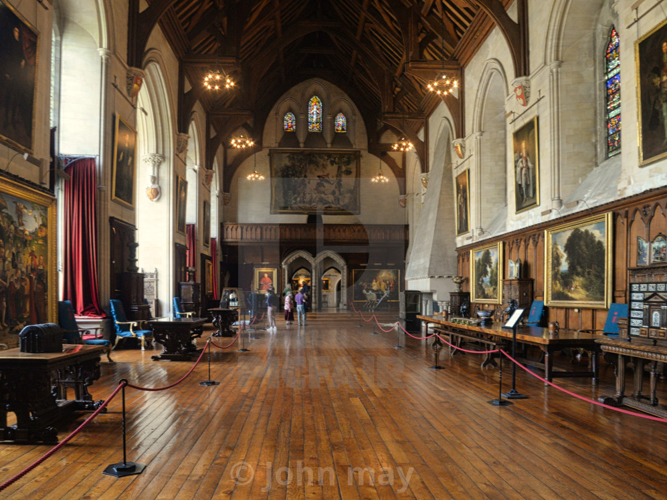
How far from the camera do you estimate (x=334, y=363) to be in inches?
285

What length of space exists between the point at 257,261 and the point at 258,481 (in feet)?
59.4

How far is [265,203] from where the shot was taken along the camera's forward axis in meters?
21.1

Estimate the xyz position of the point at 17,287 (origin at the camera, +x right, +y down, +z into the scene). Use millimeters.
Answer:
(-3653, 428, 5597)

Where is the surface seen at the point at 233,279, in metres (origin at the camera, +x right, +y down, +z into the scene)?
(-4.21, 1.25, 20.65)

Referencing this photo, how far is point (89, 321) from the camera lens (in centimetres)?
779

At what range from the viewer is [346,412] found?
14.3 ft

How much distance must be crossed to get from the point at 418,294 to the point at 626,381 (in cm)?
663

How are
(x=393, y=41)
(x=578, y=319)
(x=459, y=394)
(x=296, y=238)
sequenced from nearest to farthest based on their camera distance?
(x=459, y=394) → (x=578, y=319) → (x=393, y=41) → (x=296, y=238)

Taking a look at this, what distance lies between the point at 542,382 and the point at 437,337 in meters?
1.58

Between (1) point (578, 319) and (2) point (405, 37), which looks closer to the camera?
(1) point (578, 319)

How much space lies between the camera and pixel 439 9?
12254 millimetres

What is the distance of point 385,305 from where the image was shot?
20.7m

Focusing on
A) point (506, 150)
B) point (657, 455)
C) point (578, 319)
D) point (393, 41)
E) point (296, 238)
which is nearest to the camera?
point (657, 455)

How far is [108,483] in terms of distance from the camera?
2720mm

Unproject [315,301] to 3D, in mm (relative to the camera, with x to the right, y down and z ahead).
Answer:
(-774, 2196, 20863)

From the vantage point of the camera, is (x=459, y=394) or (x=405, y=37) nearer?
(x=459, y=394)

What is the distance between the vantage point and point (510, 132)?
35.0ft

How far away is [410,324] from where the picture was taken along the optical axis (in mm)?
12339

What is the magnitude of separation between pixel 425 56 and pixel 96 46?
10.4 meters

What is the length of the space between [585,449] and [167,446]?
2840mm

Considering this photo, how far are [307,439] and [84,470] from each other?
145 centimetres
